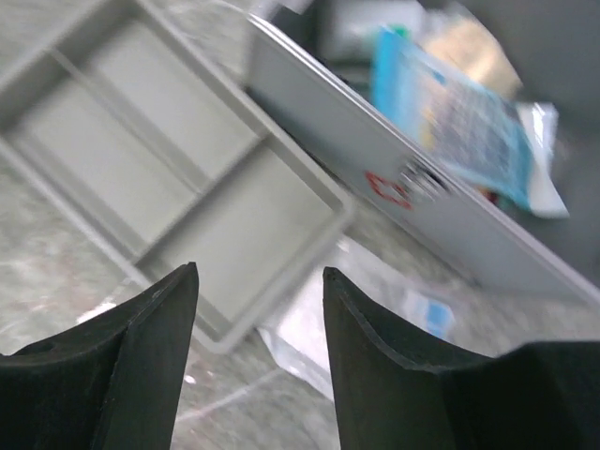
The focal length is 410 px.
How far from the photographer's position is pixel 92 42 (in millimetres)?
289

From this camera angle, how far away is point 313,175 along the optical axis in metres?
0.294

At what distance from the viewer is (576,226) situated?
11.25 inches

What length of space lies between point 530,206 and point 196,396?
0.945 feet

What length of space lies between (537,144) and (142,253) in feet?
1.040

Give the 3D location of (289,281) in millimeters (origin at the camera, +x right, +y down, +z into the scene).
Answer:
(-8, 39, 283)

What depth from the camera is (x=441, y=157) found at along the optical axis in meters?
0.284

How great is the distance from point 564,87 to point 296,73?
22.5cm

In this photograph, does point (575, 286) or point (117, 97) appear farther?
point (117, 97)

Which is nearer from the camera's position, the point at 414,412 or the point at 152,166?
the point at 414,412

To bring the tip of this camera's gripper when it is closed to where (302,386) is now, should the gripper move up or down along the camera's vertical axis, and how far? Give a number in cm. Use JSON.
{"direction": "down", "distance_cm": 10.7}

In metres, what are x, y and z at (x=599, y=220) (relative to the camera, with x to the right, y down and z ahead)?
(0.191, -0.003, 0.271)

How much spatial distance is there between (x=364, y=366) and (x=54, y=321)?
0.921 ft

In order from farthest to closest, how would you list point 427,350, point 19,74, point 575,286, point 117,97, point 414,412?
1. point 117,97
2. point 19,74
3. point 575,286
4. point 427,350
5. point 414,412

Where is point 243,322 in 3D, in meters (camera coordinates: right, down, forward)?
(-0.039, 0.066, 0.275)

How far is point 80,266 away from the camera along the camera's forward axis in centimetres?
28.7

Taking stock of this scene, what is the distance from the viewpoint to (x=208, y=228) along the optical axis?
1.003 ft

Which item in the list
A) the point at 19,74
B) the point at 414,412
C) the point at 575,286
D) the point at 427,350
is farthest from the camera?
the point at 19,74

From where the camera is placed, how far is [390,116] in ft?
0.893

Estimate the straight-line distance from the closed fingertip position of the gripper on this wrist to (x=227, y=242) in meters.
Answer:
0.165

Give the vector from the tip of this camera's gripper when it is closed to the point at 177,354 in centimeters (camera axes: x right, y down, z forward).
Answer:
(-2.1, 2.0, -3.1)

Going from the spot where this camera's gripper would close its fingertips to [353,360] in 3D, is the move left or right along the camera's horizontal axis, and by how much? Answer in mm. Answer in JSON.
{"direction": "right", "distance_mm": 27}

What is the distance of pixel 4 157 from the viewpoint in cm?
28.0

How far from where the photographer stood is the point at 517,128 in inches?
12.64

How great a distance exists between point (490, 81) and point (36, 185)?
1.117ft

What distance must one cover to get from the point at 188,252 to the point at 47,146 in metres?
0.130

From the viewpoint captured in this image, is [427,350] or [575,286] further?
[575,286]
